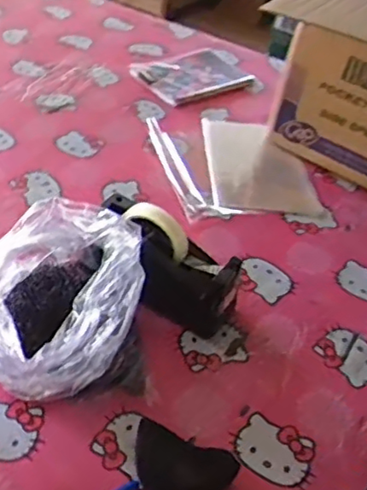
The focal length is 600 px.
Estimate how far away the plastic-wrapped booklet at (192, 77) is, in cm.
126.8
